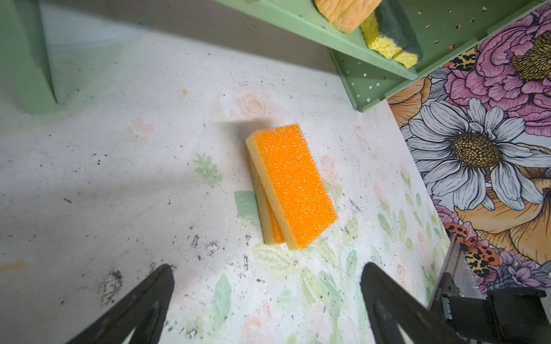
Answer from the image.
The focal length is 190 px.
- Using screen coordinates where y increases downward, is the dy needed to move a cursor from the orange-topped sponge seen at (287, 171) to the top-tier green sponge seen at (389, 33) positive or negative? Return JSON.
- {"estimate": "negative"}
- If the orange-topped sponge seen at (287, 171) and the top-tier green sponge seen at (389, 33) swapped places, on which side of the orange-topped sponge seen at (287, 171) would the top-tier green sponge seen at (389, 33) then be in the image, right or left? Return JSON.
- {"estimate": "left"}
- Would moving the gripper rightward in the image take it from the top-tier green sponge seen at (389, 33) toward the orange-topped sponge seen at (287, 171)? Return JSON.
- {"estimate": "no"}
